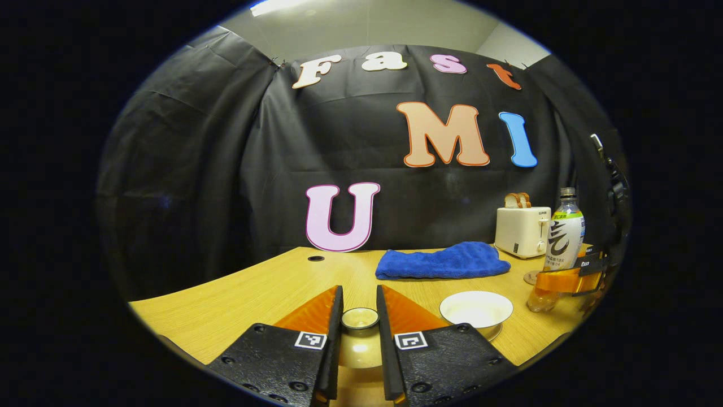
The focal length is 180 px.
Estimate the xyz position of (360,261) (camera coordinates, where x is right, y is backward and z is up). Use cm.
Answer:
(0.0, -53.4, -19.4)

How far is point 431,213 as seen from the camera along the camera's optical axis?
0.642m

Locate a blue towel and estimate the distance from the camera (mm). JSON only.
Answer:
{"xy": [440, 261], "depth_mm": 404}

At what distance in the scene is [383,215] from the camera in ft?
2.209

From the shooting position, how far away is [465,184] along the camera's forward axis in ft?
2.000

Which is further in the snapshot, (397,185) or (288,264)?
(397,185)

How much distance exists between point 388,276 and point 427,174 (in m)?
0.447

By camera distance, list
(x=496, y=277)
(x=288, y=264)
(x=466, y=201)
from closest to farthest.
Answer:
1. (x=496, y=277)
2. (x=288, y=264)
3. (x=466, y=201)

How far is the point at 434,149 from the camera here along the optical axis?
628 mm

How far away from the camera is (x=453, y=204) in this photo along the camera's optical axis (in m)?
0.622

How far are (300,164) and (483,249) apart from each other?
2.445 ft

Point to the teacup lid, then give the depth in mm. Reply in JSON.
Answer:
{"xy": [360, 333], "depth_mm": 84}

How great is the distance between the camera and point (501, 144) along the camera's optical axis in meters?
0.560

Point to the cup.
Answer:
(476,309)

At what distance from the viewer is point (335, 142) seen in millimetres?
693

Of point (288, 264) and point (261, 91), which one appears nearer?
point (288, 264)

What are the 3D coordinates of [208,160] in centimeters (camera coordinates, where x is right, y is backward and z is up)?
(-60.0, -50.6, 20.3)

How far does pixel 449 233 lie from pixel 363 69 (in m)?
0.968

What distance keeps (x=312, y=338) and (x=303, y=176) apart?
712 millimetres

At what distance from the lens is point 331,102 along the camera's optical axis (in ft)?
2.269
